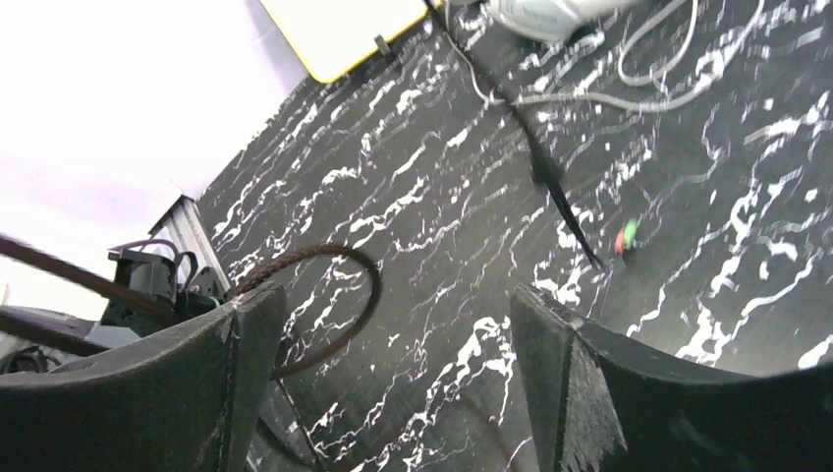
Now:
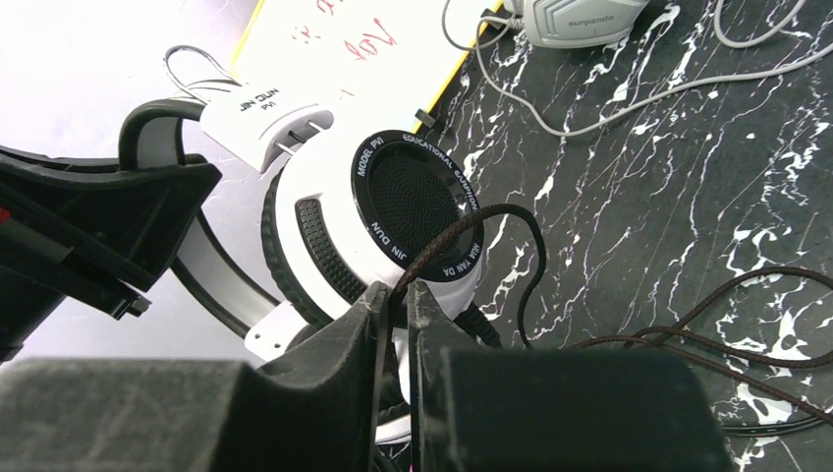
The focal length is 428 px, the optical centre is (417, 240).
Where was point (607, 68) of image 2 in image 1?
[539, 61]
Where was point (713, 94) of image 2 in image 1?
[598, 110]
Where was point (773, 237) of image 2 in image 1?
[591, 218]
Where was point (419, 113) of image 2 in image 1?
[379, 39]
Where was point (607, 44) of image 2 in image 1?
[545, 42]
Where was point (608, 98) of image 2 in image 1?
[530, 83]
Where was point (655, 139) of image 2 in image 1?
[549, 128]
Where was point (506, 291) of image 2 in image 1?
[397, 210]
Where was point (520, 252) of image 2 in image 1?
[420, 182]
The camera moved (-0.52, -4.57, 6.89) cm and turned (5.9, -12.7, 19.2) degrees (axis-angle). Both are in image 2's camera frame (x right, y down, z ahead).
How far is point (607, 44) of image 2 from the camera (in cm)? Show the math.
In image 1: (545, 42)
Lens distortion: small
Without the rotation = (545, 42) rotated by (-5.9, 12.7, -19.2) degrees = (576, 33)
Disparity in x = 576 - 607 = -31 px
Pixels from centre = 576 - 417 = 159 px
Depth = (focal length × move right - pixels from centre × move ahead) / disparity = (428 × (-0.52) - 159 × 6.89) / (-31) = (-222.56 - 1095.51) / (-31) = -1318.07 / (-31) = 42.5 cm
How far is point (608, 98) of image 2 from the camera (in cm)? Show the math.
In image 1: (530, 83)
Lens distortion: small
Without the rotation = (530, 83) rotated by (-5.9, 12.7, -19.2) degrees = (576, 76)
Disparity in x = 576 - 608 = -32 px
Pixels from centre = 576 - 417 = 159 px
Depth = (focal length × move right - pixels from centre × move ahead) / disparity = (428 × (-0.52) - 159 × 6.89) / (-32) = (-222.56 - 1095.51) / (-32) = -1318.07 / (-32) = 41.2 cm
